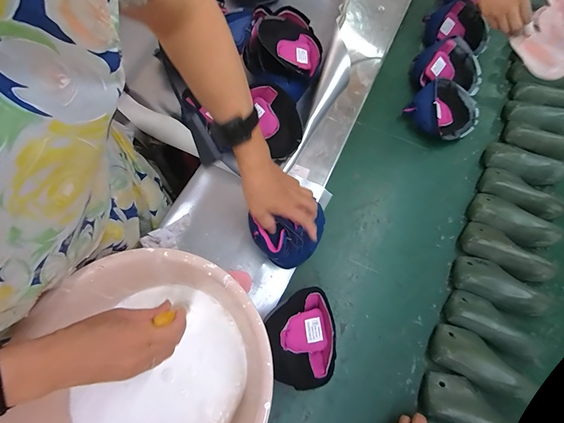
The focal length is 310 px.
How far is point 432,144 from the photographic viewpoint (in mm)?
679

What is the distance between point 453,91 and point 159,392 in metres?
0.82

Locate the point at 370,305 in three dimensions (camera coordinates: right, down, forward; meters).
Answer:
(0.158, 0.167, 0.551)

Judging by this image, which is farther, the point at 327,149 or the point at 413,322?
the point at 327,149

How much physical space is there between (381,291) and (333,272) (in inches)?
3.66

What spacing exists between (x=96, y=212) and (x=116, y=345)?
139 mm

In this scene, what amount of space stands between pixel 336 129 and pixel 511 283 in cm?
43.4

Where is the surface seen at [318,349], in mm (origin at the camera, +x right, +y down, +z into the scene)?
(56, 212, 475)

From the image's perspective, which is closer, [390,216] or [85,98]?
[85,98]

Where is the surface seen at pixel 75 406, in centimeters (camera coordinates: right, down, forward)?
(-28.3, 26.7, 42.3)

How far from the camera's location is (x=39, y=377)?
292 millimetres

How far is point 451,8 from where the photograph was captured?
787mm

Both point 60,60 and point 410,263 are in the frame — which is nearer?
point 60,60

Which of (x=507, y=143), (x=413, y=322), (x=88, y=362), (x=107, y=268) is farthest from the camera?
(x=507, y=143)

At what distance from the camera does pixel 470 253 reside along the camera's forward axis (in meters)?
0.59

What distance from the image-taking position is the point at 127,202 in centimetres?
47.4

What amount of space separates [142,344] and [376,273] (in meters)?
0.41

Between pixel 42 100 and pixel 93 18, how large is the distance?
0.05 m

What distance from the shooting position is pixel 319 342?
476mm

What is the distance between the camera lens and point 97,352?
1.027 ft

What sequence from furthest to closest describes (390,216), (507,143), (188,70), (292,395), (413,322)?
1. (507,143)
2. (390,216)
3. (413,322)
4. (292,395)
5. (188,70)

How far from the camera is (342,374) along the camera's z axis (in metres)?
0.51

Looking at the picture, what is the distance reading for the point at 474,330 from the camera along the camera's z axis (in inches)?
20.70
